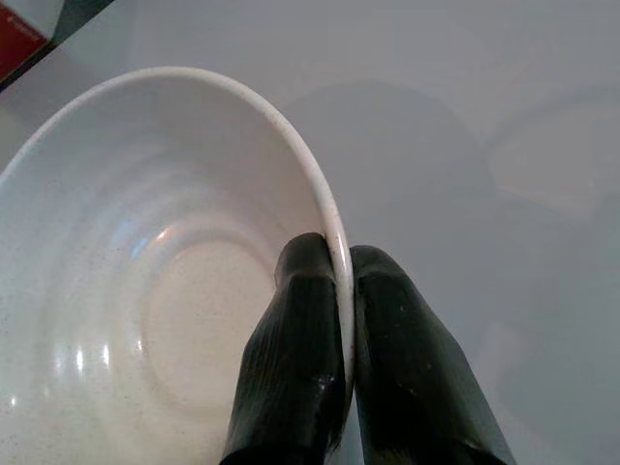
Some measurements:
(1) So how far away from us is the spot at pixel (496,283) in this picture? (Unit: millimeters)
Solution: 123 mm
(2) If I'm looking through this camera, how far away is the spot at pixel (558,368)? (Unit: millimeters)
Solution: 106 mm
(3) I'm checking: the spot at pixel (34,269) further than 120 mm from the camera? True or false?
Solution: true
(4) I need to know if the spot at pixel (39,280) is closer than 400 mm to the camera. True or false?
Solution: true
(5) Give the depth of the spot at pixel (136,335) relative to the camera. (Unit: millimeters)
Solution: 162 mm
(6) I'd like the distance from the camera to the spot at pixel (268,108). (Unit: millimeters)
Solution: 95 mm
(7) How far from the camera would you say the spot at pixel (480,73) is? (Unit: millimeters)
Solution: 160 mm
